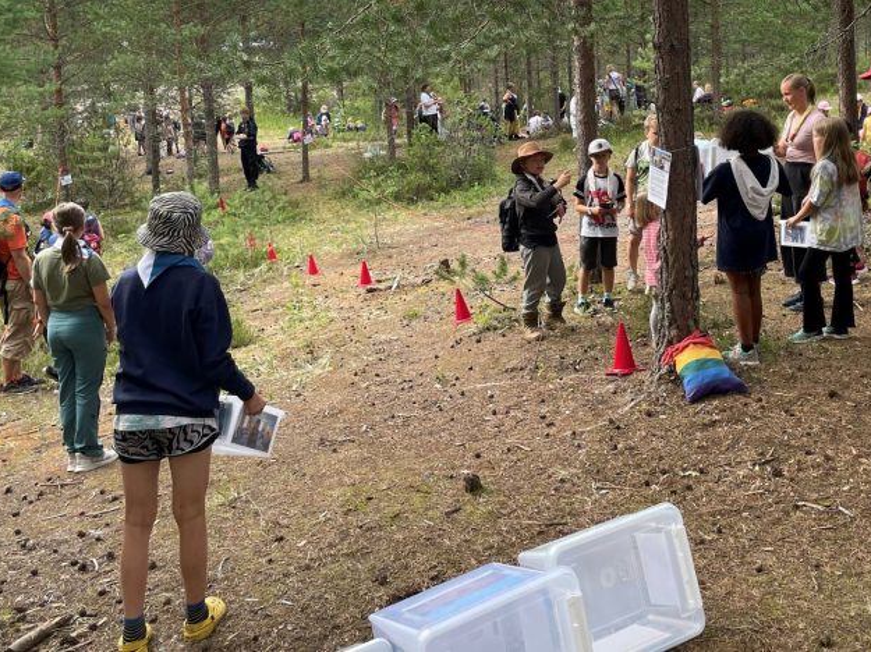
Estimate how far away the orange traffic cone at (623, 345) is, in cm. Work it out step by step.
Endpoints: (624, 322), (613, 376)
True span ~ 37.2 cm
Span in pixels = sqrt((624 - 613)**2 + (376 - 322)**2) = 55 px
Focal length ~ 1070 px
Depth = focal length * true span / span in pixels = 1070 * 37.2 / 55 = 723.7 cm
